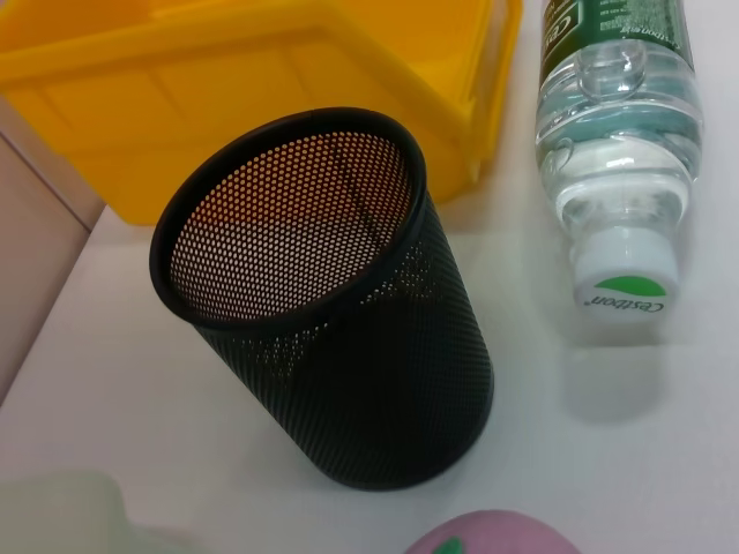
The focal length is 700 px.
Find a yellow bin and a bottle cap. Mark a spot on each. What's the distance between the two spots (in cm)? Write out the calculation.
Yellow bin: pixel (134, 87), depth ≈ 29.0 cm
Bottle cap: pixel (627, 282), depth ≈ 22.1 cm
Offset across the image ≈ 19.3 cm
Depth offset = 29.0 − 22.1 = 6.9 cm
Total distance = √(offset across the image² + depth offset²) = √(19.3² + 6.9²) = 20.5 cm
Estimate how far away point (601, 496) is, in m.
0.221
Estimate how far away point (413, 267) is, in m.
0.183
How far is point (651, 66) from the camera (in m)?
0.255
